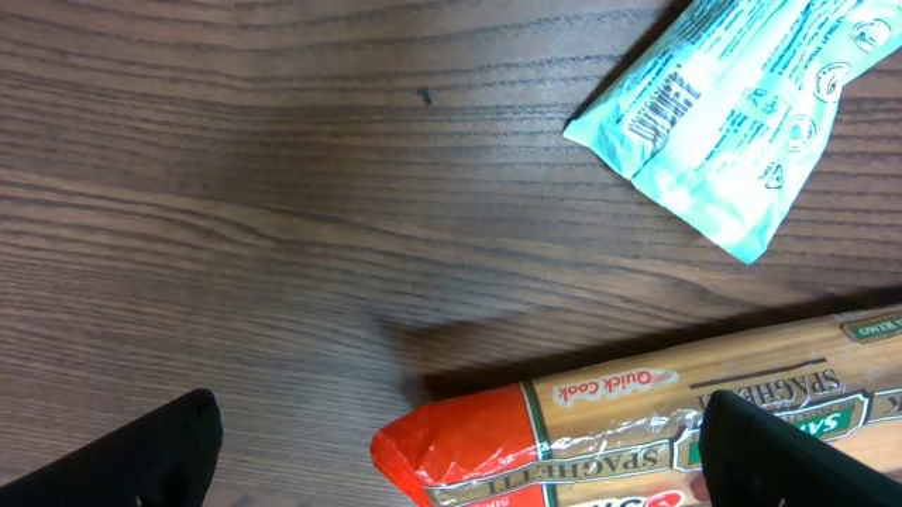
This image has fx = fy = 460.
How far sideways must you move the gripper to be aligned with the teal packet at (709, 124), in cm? right: 9.1 centimetres
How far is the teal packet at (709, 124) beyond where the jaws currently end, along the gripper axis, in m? 0.093 metres
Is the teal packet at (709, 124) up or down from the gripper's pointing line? up
